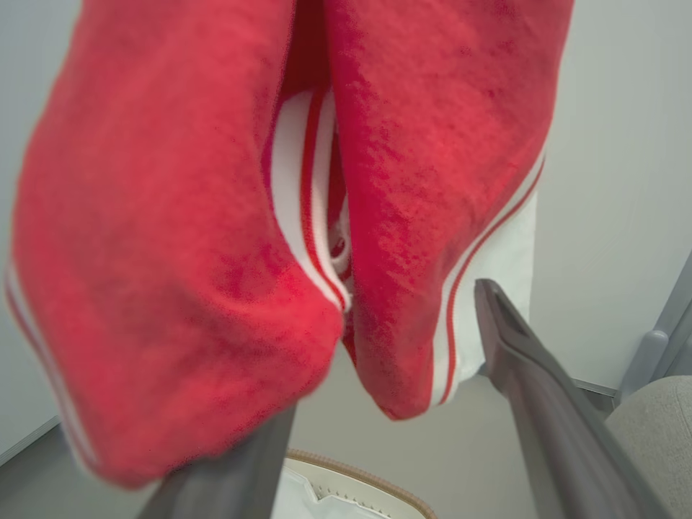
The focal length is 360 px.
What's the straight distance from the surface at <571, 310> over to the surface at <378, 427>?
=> 452 mm
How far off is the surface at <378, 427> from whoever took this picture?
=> 692 mm
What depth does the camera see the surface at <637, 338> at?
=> 587 mm
